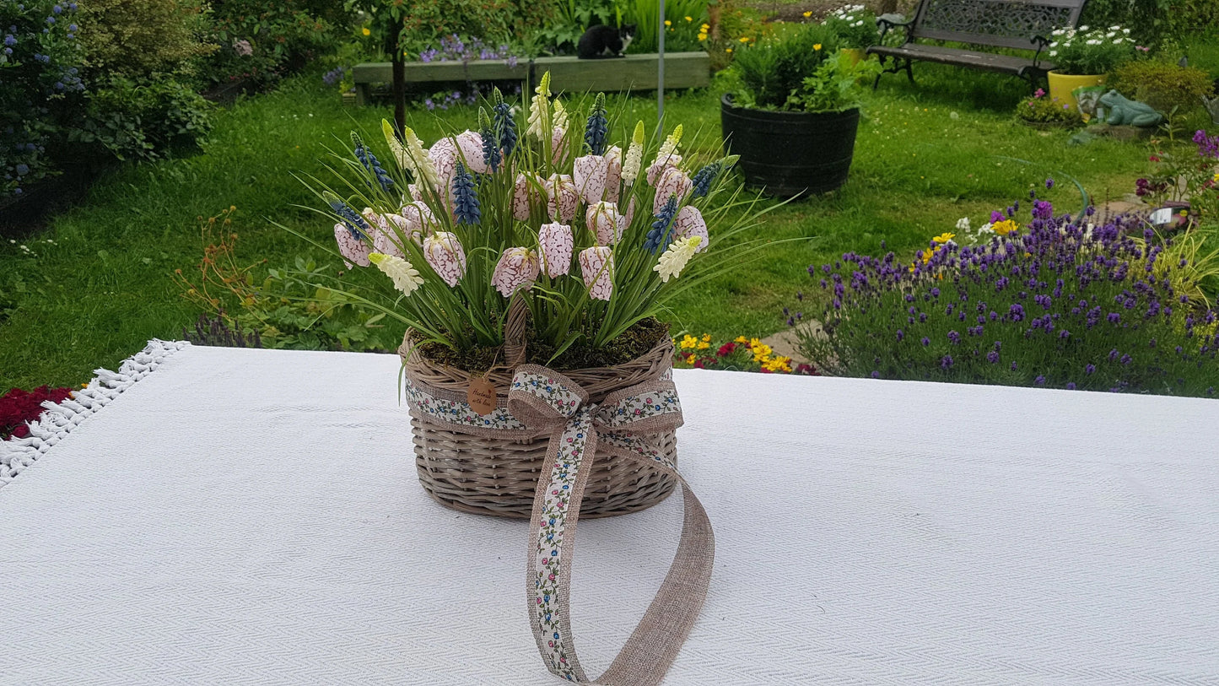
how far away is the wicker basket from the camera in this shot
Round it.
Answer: Roughly 1.3 meters.
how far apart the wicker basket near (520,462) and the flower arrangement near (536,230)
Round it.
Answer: Roughly 0.2 meters.
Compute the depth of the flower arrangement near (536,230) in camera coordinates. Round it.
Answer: Roughly 1.3 meters.
